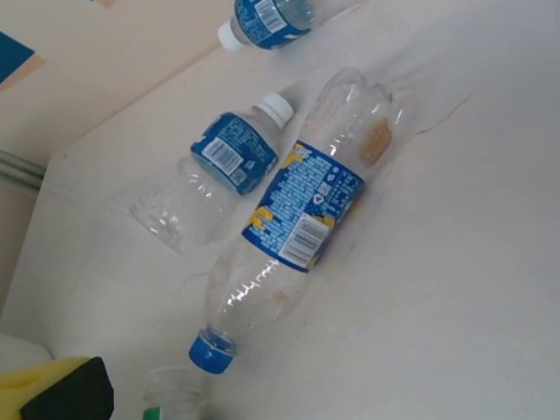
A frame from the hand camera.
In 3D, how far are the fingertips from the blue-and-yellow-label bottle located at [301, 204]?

Close to 0.234 meters.

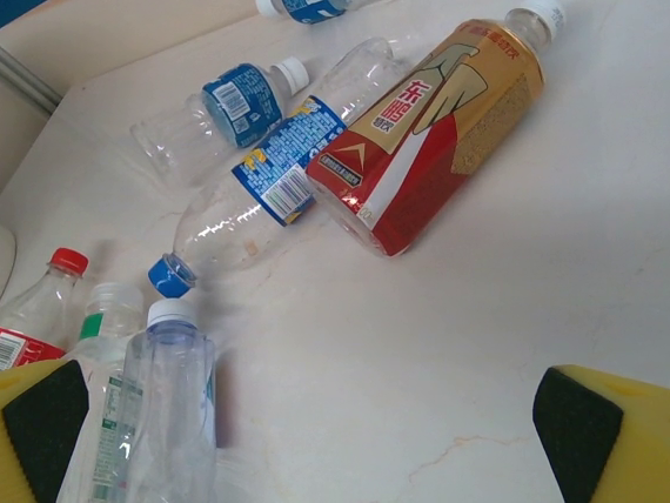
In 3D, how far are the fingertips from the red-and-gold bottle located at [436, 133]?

Close to 0.185 meters.

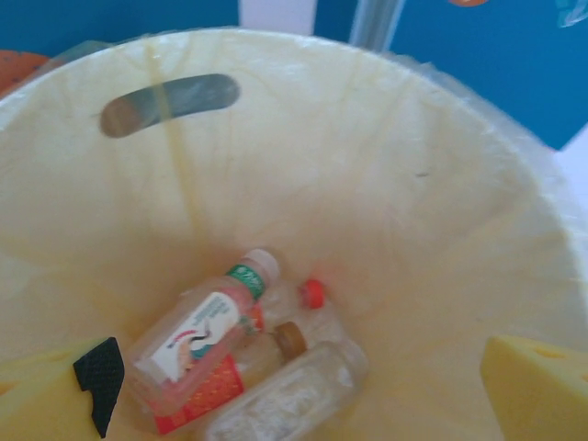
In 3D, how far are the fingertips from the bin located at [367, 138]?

Close to 0.180 meters.

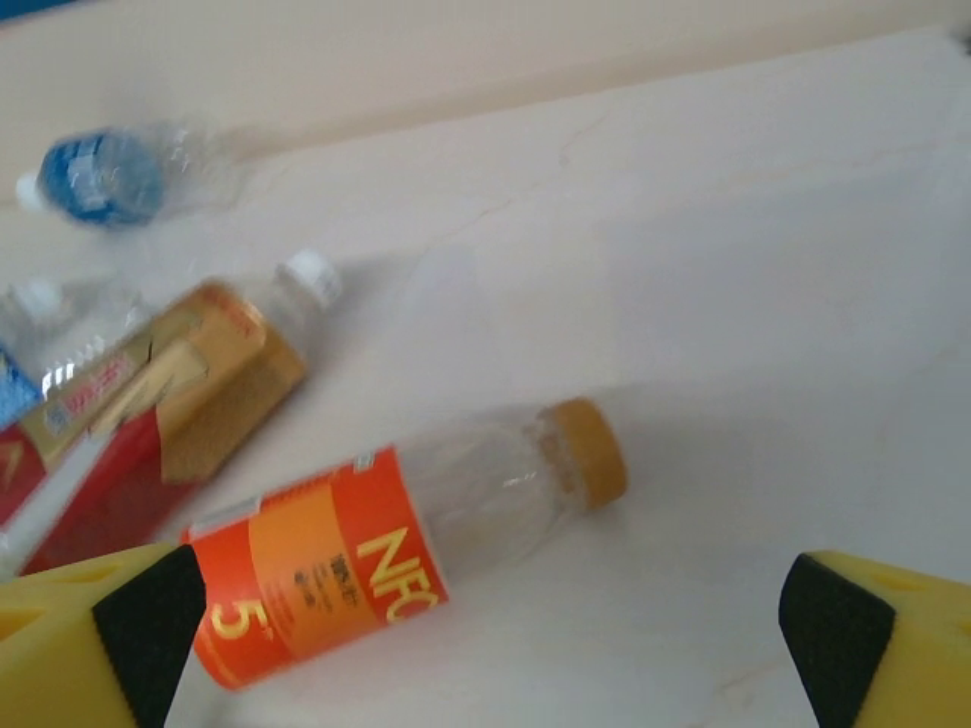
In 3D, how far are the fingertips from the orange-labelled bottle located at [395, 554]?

Close to 0.098 meters.

